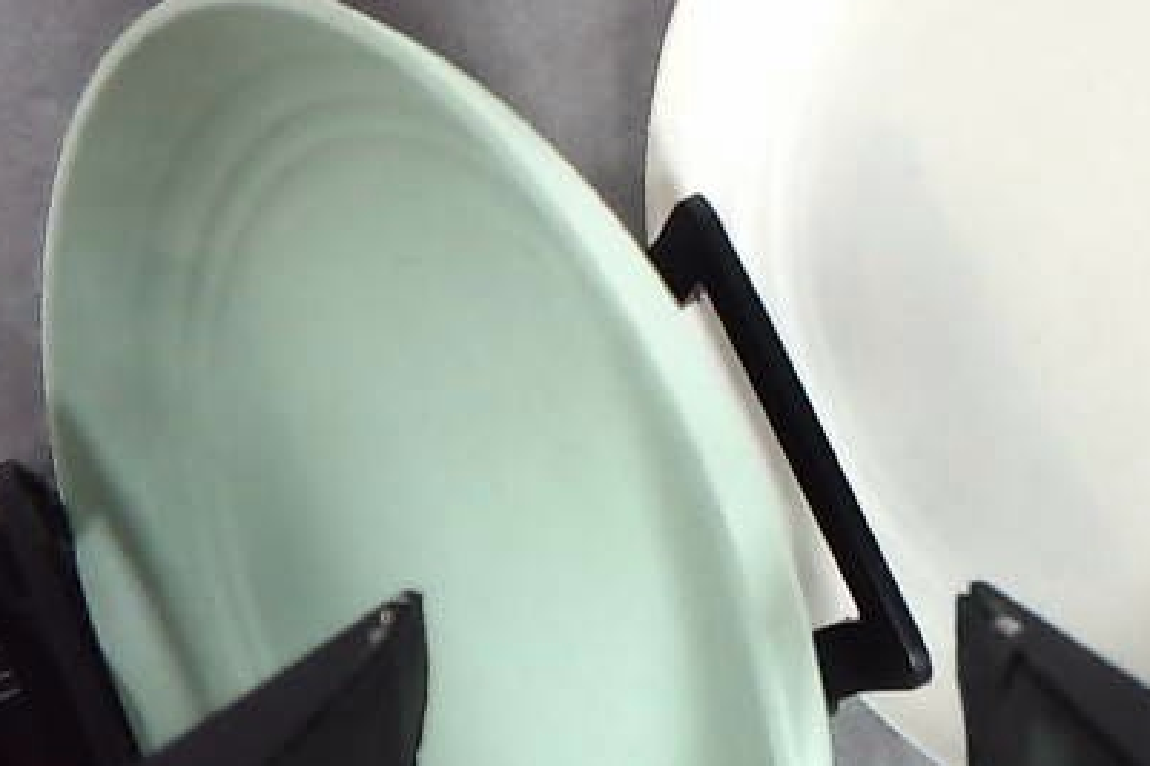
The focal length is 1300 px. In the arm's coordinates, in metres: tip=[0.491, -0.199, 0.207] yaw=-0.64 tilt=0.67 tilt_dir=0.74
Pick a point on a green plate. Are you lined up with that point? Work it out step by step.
Green plate: pixel (420, 566)
Spot straight below the gripper: (633, 675)
Gap right in the picture ≈ -0.034 m
Gap up in the picture ≈ 0.021 m
Picture right, in the arm's axes = (cos(yaw), sin(yaw)) = (cos(-0.64), sin(-0.64)) = (0.802, -0.597)
Picture up, in the arm's axes = (-sin(yaw), cos(yaw)) = (0.597, 0.802)
Move = gap right × picture right + gap up × picture up = -0.034 × (0.802, -0.597) + 0.021 × (0.597, 0.802) = (-0.015, 0.037) m
New position = tip + move = (0.491, -0.199) + (-0.015, 0.037) = (0.476, -0.162) m
Distance to move = √((-0.015)² + 0.037²) = 0.040 m
Lined up (within 0.02 m)? 0.040 ≥ 0.02, so no
